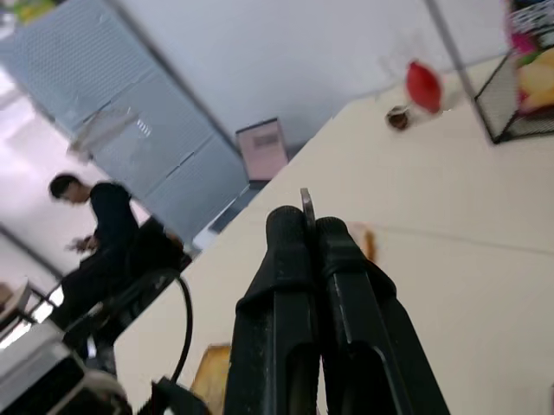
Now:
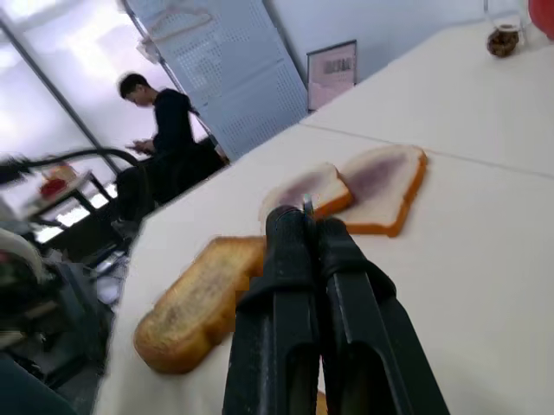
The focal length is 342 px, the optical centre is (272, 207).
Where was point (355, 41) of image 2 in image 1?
[276, 119]
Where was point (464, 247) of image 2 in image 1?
[420, 311]
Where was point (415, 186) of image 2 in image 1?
hidden
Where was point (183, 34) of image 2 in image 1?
[113, 133]
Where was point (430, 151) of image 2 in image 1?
[372, 227]
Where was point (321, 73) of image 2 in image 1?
[253, 147]
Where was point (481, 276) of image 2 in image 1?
[439, 334]
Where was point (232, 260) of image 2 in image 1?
hidden
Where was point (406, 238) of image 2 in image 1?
hidden
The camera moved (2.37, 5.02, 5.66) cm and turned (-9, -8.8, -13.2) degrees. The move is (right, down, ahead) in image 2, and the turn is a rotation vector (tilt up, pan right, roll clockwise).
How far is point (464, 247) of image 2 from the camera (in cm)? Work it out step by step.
Same point in image 1: (420, 311)
Lens distortion: small
Corrected for the turn = (420, 311) rotated by (9, 8.8, 13.2) degrees = (455, 298)
Disparity in y = 298 - 247 = 51 px
Pixels from centre = 298 - 207 = 91 px
Depth = (focal length * move down - pixels from centre * move ahead) / disparity = (342 * 5.02 - 91 * 5.66) / 51 = (1716.84 - 515.06) / 51 = 1201.78 / 51 = 23.6 cm
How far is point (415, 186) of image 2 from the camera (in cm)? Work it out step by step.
Same point in image 1: hidden, so can't triangulate
Depth by eye ≈ 30.1 cm
